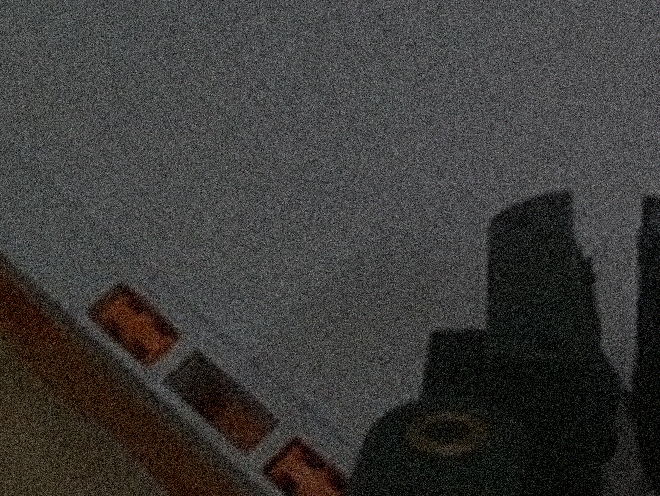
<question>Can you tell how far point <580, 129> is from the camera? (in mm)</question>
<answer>111 millimeters.</answer>
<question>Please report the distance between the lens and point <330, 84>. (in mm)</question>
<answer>It's roughly 116 millimeters from the lens.</answer>
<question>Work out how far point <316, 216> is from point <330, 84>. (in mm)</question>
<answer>Estimated: 19 millimeters.</answer>
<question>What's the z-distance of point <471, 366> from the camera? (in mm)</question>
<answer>Around 89 millimeters.</answer>
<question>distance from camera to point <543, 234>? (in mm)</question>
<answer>Approximately 92 millimeters.</answer>
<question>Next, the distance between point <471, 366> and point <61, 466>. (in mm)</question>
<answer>Around 217 millimeters, point to point.</answer>
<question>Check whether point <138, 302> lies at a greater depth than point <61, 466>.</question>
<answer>No.</answer>
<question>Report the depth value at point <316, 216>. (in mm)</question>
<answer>Depth: 105 millimeters.</answer>
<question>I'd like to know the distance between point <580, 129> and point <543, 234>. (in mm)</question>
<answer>~24 millimeters</answer>
